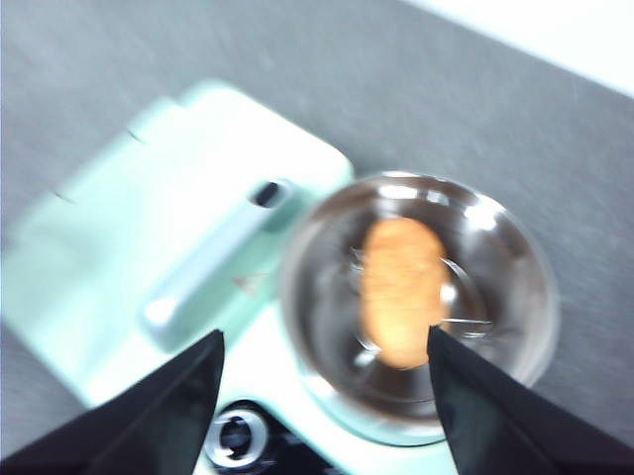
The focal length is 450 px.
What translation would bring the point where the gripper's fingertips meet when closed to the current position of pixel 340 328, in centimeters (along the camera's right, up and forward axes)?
(0.9, -2.9, 15.9)

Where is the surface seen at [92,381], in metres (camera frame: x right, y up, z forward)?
(-0.145, -0.091, 0.281)

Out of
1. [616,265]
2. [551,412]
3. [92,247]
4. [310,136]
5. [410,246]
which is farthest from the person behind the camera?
[616,265]

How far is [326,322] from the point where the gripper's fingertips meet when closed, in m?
0.16

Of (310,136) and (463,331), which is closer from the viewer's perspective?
(463,331)

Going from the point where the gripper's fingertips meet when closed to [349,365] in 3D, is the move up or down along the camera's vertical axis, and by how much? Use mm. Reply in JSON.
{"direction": "down", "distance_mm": 46}

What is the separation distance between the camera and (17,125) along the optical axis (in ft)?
1.65

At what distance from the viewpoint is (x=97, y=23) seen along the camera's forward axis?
586mm

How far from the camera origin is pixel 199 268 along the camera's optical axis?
27.4cm

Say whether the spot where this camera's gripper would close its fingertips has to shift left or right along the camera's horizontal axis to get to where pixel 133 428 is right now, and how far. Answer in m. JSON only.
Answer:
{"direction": "left", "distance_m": 0.033}

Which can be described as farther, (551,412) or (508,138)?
(508,138)

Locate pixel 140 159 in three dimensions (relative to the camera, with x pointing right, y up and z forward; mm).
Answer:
(-151, 62, 366)

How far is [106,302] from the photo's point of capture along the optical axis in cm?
30.4

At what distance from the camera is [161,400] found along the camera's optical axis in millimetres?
84

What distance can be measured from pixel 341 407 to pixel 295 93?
39.2 centimetres

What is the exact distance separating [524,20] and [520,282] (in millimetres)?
406

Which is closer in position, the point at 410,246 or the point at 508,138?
the point at 410,246

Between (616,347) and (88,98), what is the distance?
59.5cm

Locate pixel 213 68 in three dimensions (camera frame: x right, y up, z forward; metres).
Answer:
(-0.135, 0.203, 0.544)

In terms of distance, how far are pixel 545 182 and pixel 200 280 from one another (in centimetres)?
36.2

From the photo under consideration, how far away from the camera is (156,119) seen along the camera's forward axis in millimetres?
390

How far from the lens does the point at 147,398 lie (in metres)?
0.09

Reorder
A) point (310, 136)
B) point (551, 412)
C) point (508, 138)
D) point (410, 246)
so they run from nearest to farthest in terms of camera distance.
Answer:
1. point (551, 412)
2. point (410, 246)
3. point (310, 136)
4. point (508, 138)

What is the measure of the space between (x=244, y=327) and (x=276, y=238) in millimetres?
69

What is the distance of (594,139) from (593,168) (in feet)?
0.13

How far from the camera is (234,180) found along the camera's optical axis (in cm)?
35.2

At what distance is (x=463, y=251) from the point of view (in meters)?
0.29
